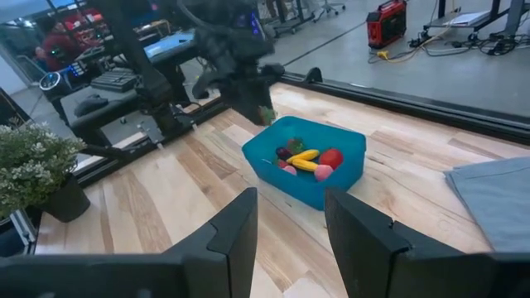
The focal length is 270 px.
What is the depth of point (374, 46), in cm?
327.5
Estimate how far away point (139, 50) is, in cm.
62.7
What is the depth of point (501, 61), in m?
2.29
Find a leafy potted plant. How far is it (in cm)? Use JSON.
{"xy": [39, 185], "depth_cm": 47.2}
